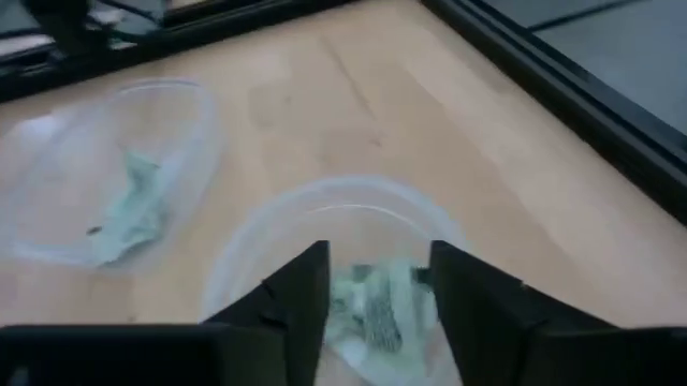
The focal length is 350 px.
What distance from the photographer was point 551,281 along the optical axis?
6.81 inches

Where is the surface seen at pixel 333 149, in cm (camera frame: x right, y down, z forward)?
(-0.8, -3.3, 25.2)

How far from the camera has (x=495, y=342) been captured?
68mm

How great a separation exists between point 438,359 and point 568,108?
19.0 centimetres

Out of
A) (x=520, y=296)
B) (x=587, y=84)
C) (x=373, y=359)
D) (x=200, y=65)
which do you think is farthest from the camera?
(x=200, y=65)

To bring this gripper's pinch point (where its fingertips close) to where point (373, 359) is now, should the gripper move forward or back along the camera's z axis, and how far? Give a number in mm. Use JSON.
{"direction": "forward", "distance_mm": 44}

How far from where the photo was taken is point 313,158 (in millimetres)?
249

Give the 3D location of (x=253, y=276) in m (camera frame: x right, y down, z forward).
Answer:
(-0.038, 0.034, 0.147)

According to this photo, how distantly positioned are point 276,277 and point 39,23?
0.420 m

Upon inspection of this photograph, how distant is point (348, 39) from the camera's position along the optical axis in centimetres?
34.6

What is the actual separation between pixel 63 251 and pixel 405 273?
0.223 meters

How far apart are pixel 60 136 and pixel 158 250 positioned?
0.187m

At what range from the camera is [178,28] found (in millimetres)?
372

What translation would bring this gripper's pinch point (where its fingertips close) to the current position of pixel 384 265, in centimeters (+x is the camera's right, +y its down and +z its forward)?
(0.9, 1.7, 6.6)

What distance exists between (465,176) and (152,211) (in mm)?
206

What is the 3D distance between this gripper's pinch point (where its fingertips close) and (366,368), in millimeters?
72

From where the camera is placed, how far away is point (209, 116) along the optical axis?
29.8 cm

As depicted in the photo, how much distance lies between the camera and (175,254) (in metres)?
0.214

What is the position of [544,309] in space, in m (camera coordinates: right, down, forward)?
(0.037, 0.021, 0.063)

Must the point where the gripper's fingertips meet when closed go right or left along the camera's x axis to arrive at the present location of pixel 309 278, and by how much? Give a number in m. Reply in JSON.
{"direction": "left", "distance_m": 0.018}

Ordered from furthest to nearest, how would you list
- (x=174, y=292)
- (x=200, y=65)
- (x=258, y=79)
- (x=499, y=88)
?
(x=200, y=65) → (x=258, y=79) → (x=499, y=88) → (x=174, y=292)

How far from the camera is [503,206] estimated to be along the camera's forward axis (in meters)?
0.204

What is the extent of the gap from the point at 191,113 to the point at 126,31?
14.9cm

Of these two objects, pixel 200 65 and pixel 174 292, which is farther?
pixel 200 65

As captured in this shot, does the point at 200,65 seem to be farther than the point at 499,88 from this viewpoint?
Yes

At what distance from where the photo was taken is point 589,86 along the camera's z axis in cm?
23.3
